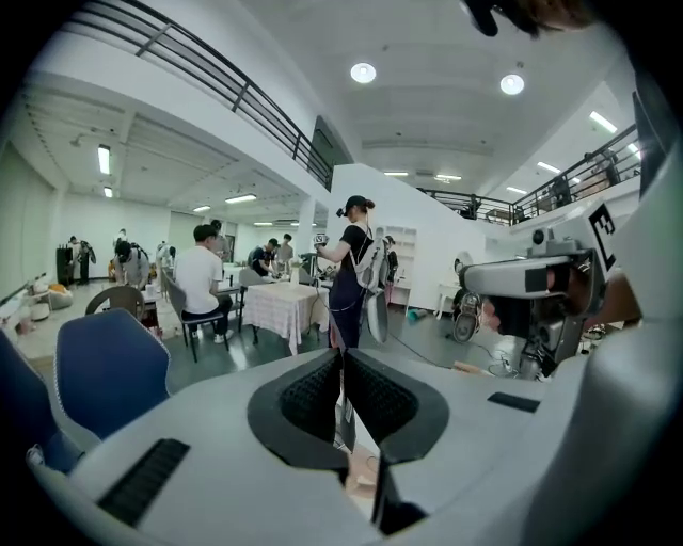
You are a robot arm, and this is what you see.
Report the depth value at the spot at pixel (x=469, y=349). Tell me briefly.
Around 187cm.
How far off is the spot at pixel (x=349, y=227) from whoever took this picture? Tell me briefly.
Close to 128cm.
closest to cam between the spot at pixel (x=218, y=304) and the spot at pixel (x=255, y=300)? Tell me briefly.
The spot at pixel (x=218, y=304) is closer.
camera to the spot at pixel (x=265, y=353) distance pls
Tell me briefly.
It's about 159cm away.
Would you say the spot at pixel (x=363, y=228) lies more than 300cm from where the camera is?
No
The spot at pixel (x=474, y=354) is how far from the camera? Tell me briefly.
171cm or so.
